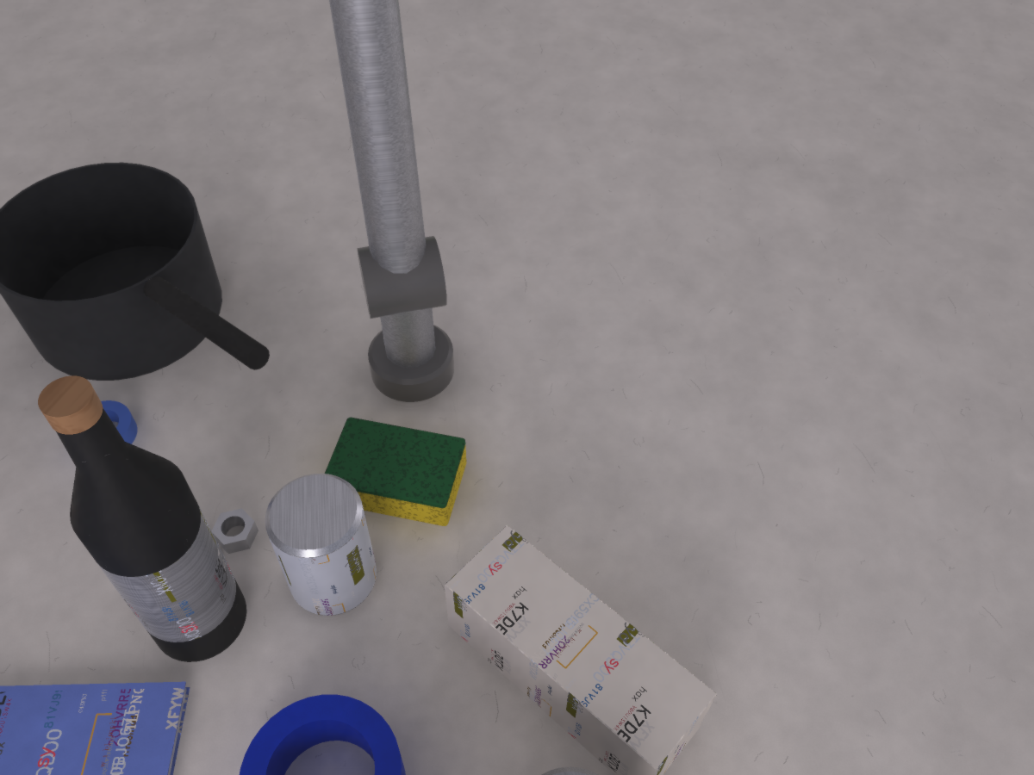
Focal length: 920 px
Question: what depth is the pot at pixel (110, 252) at
Use meters. A rough figure will do. Number only.
Answer: 1.02

Question: So how far away from us is the spot at (776, 725) in this picture (meters)? A rough figure will do. Number only.
Answer: 0.71

Question: In this picture, how far from the camera is the bottle at pixel (145, 530) (meters)? A rough figure will do. Number only.
Answer: 0.59

Question: So is the spot at (64, 738) further from the camera than 0.48 m, would you say?
Answer: yep

Question: Of the nut at pixel (231, 522) and the box at pixel (576, 657), which has the smaller depth?
Answer: box

